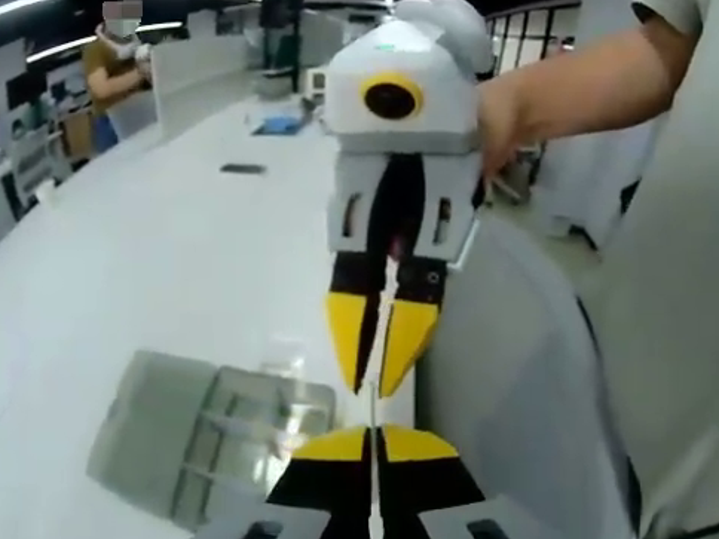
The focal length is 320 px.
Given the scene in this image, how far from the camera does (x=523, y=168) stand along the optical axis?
8.650 feet

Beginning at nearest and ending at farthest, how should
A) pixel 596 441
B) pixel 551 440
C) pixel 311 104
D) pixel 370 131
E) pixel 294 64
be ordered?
pixel 370 131, pixel 596 441, pixel 551 440, pixel 311 104, pixel 294 64

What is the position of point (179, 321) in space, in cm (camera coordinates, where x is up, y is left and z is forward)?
(-6.4, 23.7, 36.1)

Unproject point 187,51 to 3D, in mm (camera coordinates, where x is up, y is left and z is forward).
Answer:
(828, 643, 838)

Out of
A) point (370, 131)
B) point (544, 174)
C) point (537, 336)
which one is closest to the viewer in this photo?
point (370, 131)

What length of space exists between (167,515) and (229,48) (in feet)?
5.262

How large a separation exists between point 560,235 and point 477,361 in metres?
2.504

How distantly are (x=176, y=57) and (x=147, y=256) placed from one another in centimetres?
86.4

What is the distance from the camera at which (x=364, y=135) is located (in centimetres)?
13.0

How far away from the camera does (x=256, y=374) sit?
0.894ft

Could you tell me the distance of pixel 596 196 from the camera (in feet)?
6.125

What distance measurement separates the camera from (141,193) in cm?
61.6

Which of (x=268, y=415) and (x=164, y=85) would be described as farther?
(x=164, y=85)

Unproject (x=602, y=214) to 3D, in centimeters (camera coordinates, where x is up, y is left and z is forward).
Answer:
(45.2, -182.3, 184.3)

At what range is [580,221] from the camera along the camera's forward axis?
207.6 centimetres

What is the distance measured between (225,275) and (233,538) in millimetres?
427

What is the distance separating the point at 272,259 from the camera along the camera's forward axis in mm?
465

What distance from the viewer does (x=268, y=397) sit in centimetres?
29.0

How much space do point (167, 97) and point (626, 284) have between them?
49.03 inches

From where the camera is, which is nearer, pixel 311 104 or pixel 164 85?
pixel 164 85

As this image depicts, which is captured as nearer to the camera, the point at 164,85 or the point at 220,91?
the point at 164,85

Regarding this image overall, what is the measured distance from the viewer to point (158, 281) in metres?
0.410

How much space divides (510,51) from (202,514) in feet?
17.996
